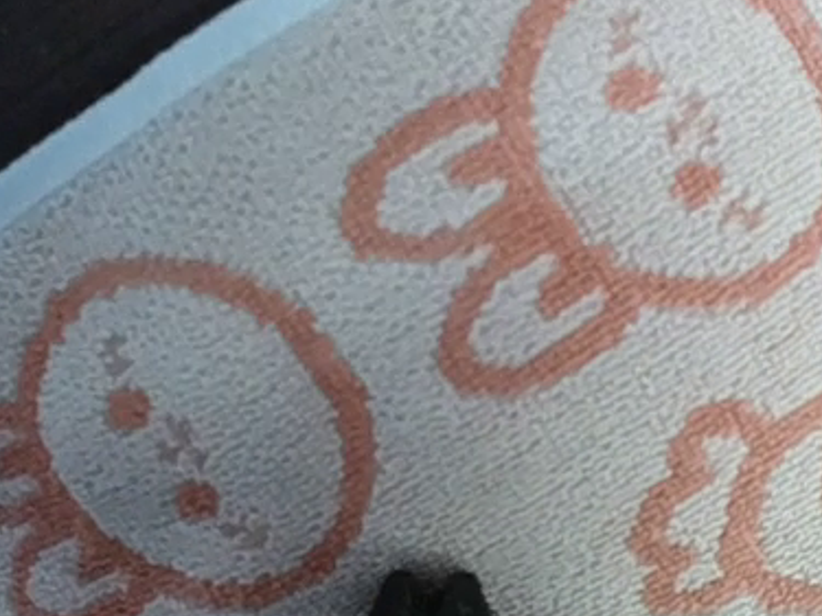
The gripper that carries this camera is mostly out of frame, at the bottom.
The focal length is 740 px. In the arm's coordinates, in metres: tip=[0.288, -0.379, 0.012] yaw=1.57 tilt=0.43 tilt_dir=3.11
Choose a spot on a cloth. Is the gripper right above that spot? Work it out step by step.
Cloth: at (610, 244)
Where the gripper would land: (429, 606)
Error right in the picture: about 0.021 m
Error up in the picture: about 0.051 m
Picture right, in the arm's axes = (cos(yaw), sin(yaw)) = (cos(1.57), sin(1.57)) = (0.001, 1.000)
Picture up, in the arm's axes = (-sin(yaw), cos(yaw)) = (-1.000, 0.001)
Move = error right * picture right + error up * picture up = 0.021 * (0.001, 1.000) + 0.051 * (-1.000, 0.001) = (-0.051, 0.021) m
Goal = tip + move = (0.288, -0.379) + (-0.051, 0.021) = (0.237, -0.358) m
Length of the move = sqrt((-0.051)^2 + 0.021^2) = 0.055 m
Lined up (within 0.02 m)? 0.055 >= 0.02, so no
